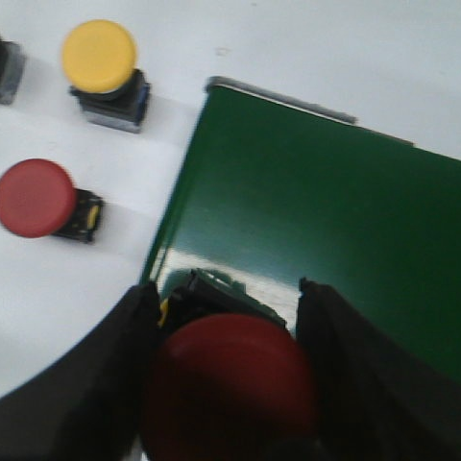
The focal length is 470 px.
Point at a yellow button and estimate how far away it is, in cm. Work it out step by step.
Location: (98, 53)
Endpoints: (61, 56), (135, 56)
Apparent size = 135 - 61 = 74 px
True size ≈ 3.7 cm
Distance from the camera = focal length × true size / apparent size = 470 × 3.7 / 74 = 23.5 cm
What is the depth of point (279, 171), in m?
0.239
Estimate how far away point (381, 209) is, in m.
0.238
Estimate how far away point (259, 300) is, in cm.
22.8
